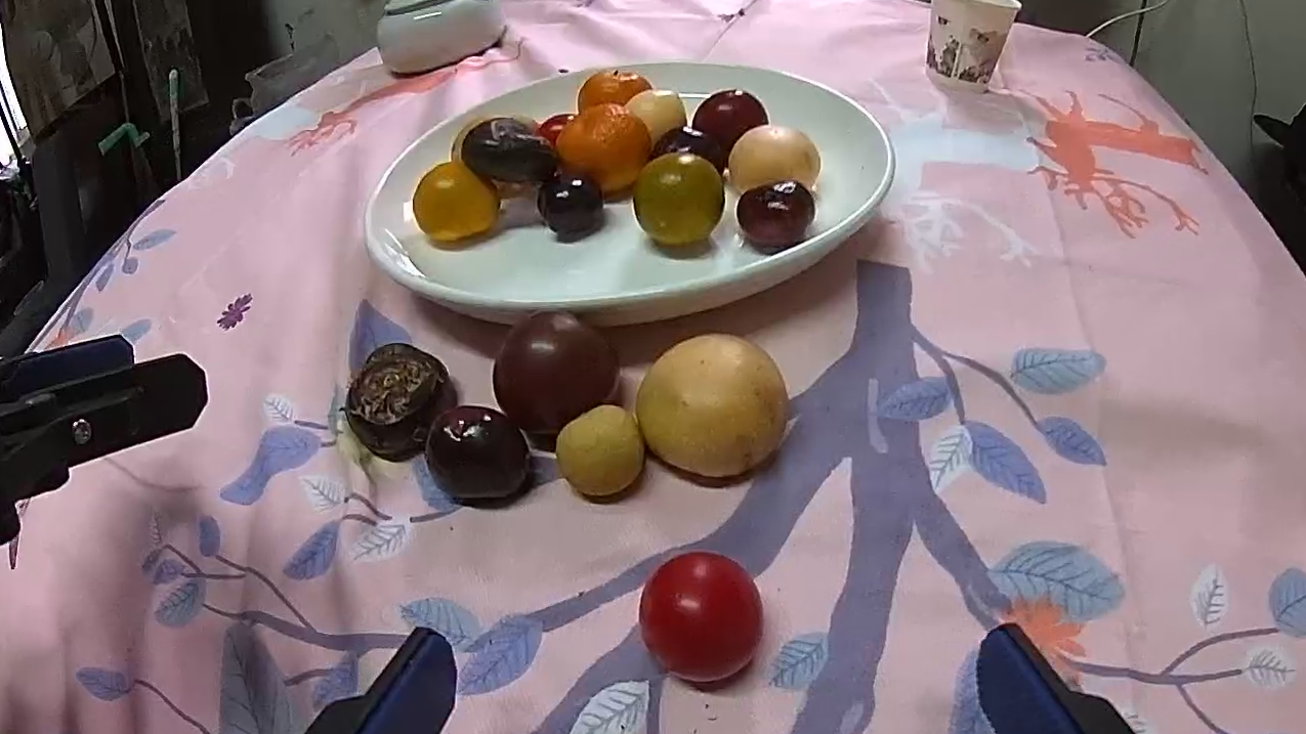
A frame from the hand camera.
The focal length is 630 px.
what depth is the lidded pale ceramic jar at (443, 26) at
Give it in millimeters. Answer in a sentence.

The lidded pale ceramic jar at (443, 26) has a depth from the camera of 461 millimeters.

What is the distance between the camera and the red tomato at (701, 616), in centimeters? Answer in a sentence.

The distance from the camera to the red tomato at (701, 616) is 14.0 centimeters.

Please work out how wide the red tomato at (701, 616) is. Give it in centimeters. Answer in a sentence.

Side to side, the width of the red tomato at (701, 616) is about 2.9 centimeters.

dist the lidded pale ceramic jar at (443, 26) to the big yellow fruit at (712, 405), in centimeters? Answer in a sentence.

The direct distance between the lidded pale ceramic jar at (443, 26) and the big yellow fruit at (712, 405) works out to 55.8 centimeters.

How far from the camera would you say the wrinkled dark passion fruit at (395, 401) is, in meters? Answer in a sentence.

The wrinkled dark passion fruit at (395, 401) appears at a camera distance of 0.193 meters.

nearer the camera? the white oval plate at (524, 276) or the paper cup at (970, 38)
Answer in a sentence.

Comparing the white oval plate at (524, 276) with the paper cup at (970, 38), the nearer to the camera is the white oval plate.

